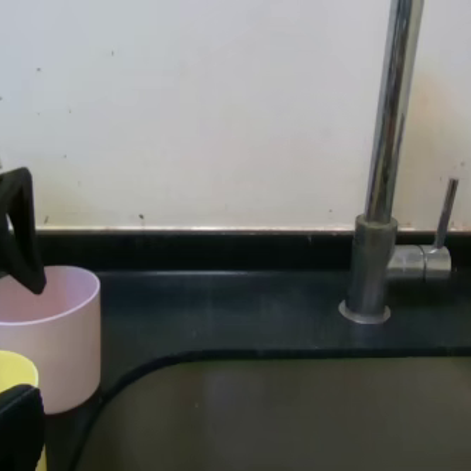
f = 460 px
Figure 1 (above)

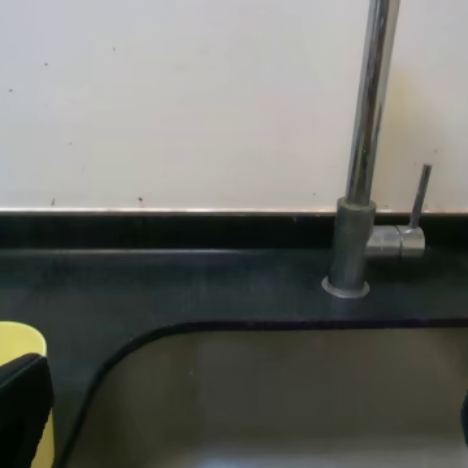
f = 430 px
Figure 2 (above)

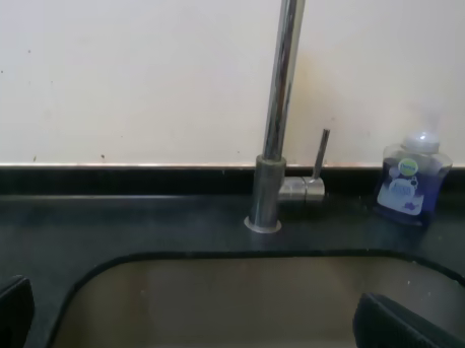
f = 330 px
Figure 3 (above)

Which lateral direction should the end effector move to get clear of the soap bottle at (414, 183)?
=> left
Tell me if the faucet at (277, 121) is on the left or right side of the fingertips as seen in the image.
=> right
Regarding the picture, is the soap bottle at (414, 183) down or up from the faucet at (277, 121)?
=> down
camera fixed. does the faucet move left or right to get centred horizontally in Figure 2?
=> left
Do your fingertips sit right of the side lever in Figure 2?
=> nope
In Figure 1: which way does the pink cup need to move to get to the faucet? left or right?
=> right
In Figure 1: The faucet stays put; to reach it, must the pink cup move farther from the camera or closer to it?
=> farther
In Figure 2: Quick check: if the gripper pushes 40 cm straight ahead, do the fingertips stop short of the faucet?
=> nope
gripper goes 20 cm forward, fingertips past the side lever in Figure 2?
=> nope
